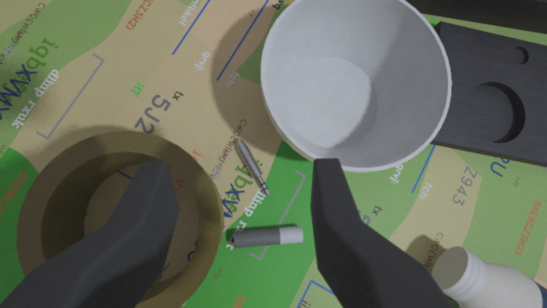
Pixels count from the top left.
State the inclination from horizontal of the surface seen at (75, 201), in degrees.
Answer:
90 deg
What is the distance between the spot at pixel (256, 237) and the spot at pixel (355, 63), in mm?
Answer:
138 mm
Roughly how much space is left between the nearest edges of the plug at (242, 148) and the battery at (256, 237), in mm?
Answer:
21 mm
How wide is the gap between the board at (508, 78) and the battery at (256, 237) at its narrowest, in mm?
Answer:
107 mm
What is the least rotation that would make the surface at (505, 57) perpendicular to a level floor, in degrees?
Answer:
90 deg
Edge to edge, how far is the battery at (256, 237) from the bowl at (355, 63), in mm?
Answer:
45 mm
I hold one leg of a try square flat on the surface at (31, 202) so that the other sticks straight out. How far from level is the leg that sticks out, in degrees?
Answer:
90 deg
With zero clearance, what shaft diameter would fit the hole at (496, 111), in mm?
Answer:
46 mm
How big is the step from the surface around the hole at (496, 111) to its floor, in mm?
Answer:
8 mm
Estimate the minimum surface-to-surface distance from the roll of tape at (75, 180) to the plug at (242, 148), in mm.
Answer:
24 mm
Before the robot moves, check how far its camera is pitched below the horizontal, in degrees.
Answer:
80 deg
